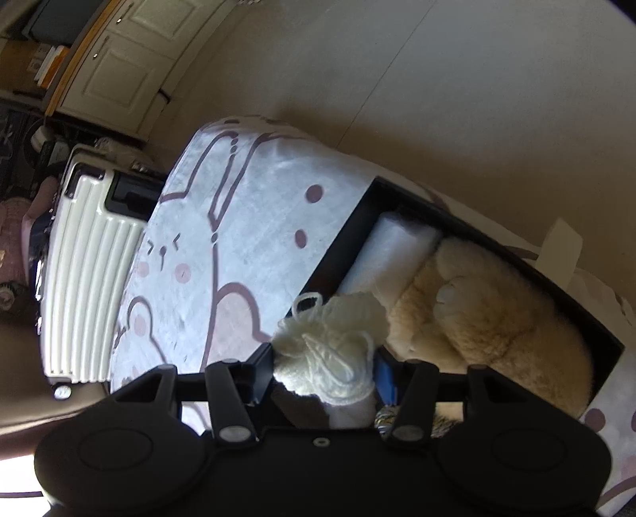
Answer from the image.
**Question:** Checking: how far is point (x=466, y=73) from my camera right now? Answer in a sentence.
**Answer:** It's roughly 362mm from the lens.

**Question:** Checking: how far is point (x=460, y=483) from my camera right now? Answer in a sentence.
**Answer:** It's roughly 39mm from the lens.

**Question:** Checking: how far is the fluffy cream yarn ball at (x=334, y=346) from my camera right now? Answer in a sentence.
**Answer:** It's roughly 117mm from the lens.

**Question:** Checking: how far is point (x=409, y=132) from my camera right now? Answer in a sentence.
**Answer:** It's roughly 411mm from the lens.

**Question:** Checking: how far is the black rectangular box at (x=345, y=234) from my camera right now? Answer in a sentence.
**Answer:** It's roughly 182mm from the lens.

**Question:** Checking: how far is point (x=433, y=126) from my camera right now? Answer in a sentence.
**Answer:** It's roughly 391mm from the lens.

